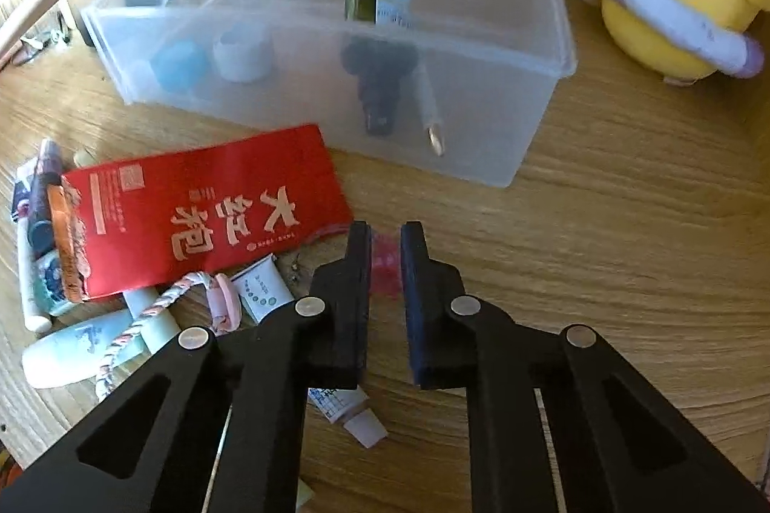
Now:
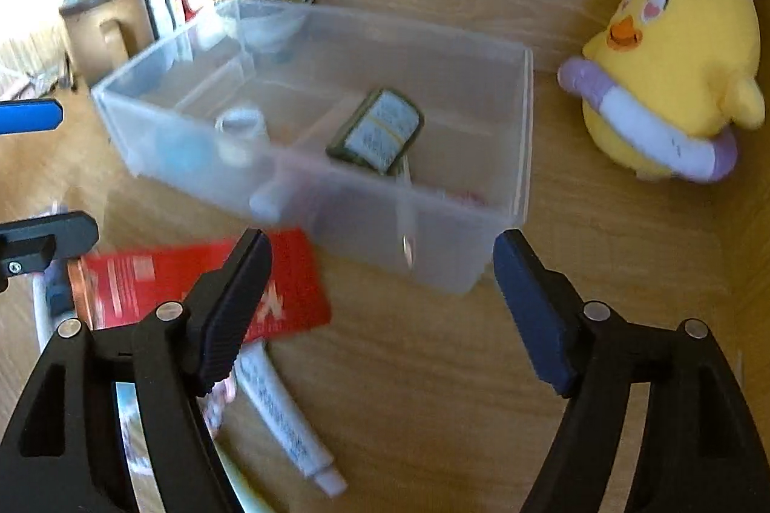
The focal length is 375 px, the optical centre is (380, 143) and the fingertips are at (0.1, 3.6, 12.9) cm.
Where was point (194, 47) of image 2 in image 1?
out of view
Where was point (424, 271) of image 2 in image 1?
[457, 160]
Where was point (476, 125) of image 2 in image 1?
[495, 28]
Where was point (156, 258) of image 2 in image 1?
[145, 164]
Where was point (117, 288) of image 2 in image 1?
[101, 203]
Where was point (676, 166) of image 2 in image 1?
[708, 51]
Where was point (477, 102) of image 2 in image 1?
[493, 5]
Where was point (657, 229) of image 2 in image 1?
[692, 132]
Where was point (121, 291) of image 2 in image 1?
[106, 205]
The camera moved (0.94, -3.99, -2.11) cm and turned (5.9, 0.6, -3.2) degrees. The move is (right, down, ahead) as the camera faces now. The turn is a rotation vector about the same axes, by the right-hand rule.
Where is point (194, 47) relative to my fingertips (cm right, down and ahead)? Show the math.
Same point in image 1: out of view, so can't triangulate
Depth: about 27.2 cm
Right of the camera: about -15.1 cm
Down from the camera: about -7.8 cm
From the fingertips = (right, down, depth) - fingertips = (-15.1, -7.8, 27.2) - (0.1, 3.6, 12.9) = (-15.2, -11.4, 14.3) cm
Between the fingers? no
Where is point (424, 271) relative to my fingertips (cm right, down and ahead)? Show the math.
Same point in image 1: (457, 160)
Lens distortion: too large to triangulate
Depth: about 18.5 cm
Right of the camera: about 2.3 cm
Down from the camera: about 6.6 cm
From the fingertips = (right, down, depth) - fingertips = (2.3, 6.6, 18.5) - (0.1, 3.6, 12.9) = (2.2, 3.0, 5.6) cm
Between the fingers? no
